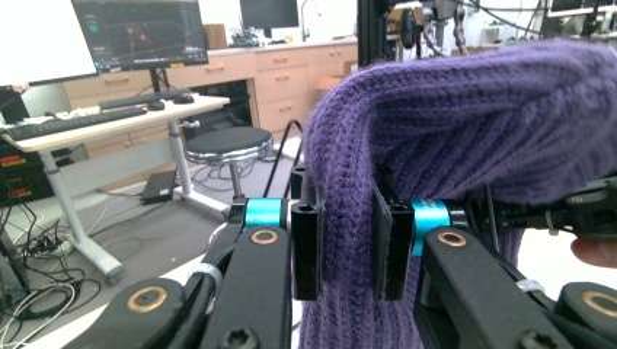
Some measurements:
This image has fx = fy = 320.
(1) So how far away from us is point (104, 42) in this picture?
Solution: ~143.9 centimeters
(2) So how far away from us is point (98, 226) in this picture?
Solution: ~179.3 centimeters
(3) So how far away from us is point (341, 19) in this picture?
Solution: ~345.7 centimeters
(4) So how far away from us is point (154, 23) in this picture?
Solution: ~152.7 centimeters
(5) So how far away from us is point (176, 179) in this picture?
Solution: ~221.9 centimeters
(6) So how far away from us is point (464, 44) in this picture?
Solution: ~343.7 centimeters
